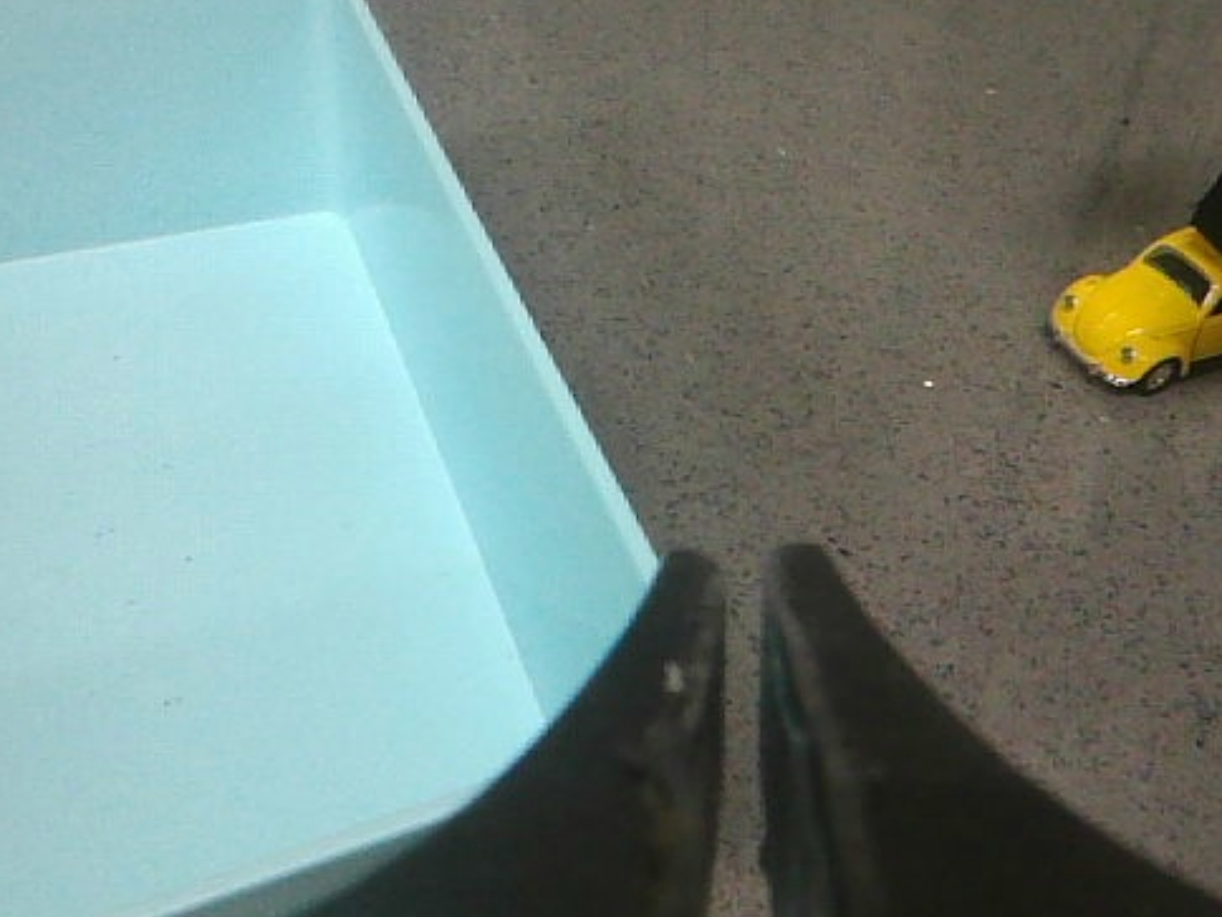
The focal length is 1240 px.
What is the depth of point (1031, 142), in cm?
58.5
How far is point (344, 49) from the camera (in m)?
0.415
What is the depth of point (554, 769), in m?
0.074
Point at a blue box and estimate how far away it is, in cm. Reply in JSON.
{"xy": [289, 539], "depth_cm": 36.2}
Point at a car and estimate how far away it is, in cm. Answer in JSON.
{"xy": [1180, 306], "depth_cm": 45.0}
